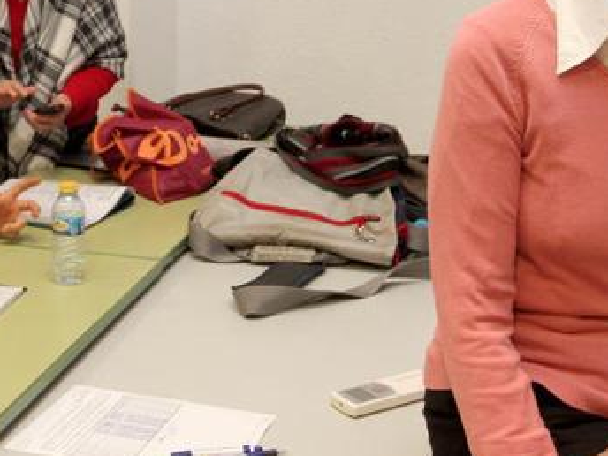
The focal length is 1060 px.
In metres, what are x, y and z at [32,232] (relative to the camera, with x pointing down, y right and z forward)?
(0.01, -0.62, 2.39)

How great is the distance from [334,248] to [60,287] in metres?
0.60

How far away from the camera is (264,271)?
7.47 ft

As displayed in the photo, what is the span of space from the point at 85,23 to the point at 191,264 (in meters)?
0.95

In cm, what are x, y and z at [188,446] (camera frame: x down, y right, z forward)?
(32, -17, 157)

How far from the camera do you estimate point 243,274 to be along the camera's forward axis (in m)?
2.28

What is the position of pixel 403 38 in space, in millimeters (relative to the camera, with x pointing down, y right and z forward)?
(-647, 336, 3634)

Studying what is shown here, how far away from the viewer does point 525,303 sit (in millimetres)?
1465

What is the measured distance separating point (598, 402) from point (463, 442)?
0.18 meters

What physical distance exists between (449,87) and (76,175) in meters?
1.68

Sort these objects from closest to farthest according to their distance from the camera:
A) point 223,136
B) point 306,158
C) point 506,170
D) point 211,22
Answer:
point 506,170
point 306,158
point 223,136
point 211,22

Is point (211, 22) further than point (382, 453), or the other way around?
point (211, 22)

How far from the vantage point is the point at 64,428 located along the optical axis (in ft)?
5.26

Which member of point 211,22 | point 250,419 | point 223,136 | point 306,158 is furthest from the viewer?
point 211,22

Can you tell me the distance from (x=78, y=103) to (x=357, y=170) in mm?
897

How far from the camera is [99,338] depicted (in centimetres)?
195

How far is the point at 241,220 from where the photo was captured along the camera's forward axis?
2336 millimetres

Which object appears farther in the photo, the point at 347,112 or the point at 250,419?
the point at 347,112

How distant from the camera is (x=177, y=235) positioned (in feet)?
7.85

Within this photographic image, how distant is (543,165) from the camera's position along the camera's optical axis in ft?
4.58

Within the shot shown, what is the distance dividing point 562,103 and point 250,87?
2174mm

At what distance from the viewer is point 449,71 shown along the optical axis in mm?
1415

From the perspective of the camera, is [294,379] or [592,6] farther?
[294,379]
